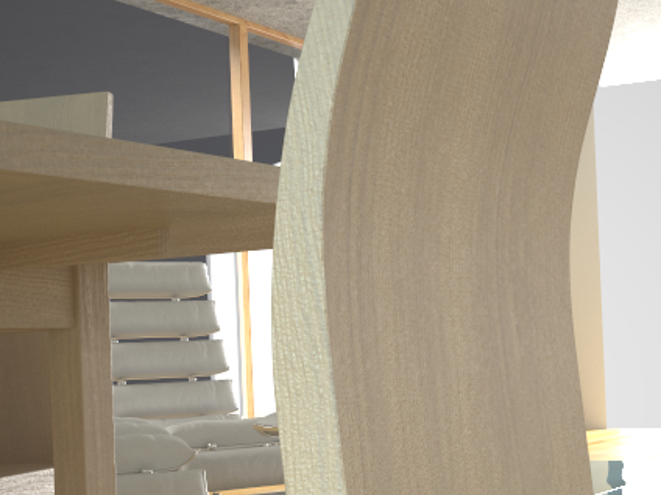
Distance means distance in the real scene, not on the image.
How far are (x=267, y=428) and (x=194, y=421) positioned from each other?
3.17 feet

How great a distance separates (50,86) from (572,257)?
4.66 metres

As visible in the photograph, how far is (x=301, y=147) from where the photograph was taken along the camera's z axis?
83 cm

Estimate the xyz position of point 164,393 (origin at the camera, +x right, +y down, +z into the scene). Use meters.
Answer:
(-0.59, 0.52, 4.97)

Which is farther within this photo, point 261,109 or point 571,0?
point 261,109

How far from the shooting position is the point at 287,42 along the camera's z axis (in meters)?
8.09

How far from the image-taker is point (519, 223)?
1.04 meters

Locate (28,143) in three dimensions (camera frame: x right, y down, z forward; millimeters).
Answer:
(-216, -74, 1030)

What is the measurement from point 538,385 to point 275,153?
6898 millimetres

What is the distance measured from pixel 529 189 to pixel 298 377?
1.00ft

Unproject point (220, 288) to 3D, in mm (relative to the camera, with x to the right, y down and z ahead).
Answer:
(-572, 220, 7345)

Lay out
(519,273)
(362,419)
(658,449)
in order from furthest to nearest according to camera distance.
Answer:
(658,449), (519,273), (362,419)

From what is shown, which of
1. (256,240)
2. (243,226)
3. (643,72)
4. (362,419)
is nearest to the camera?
(362,419)

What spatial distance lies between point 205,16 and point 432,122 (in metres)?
6.64

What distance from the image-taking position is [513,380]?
101 centimetres

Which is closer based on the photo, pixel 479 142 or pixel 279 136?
pixel 479 142

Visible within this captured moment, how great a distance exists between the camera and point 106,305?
1.77m

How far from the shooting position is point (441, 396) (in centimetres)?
92

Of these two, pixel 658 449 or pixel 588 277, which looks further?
pixel 588 277

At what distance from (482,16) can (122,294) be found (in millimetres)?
4296

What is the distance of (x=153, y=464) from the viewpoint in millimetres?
3686

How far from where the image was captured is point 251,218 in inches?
54.8

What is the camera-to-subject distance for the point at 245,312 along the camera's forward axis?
7525 millimetres
